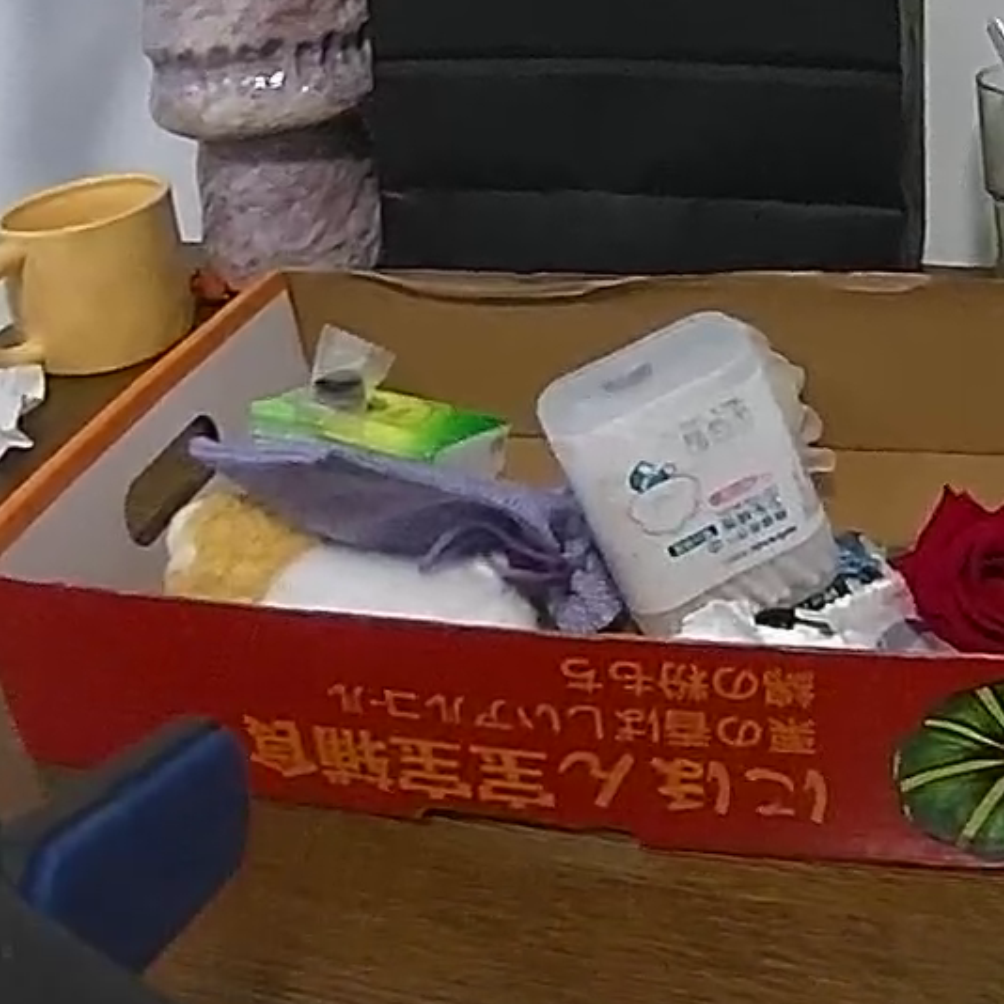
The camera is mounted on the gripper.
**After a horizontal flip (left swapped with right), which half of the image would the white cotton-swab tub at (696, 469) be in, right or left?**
Left.

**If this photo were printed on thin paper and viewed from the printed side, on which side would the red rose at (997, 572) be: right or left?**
Right.

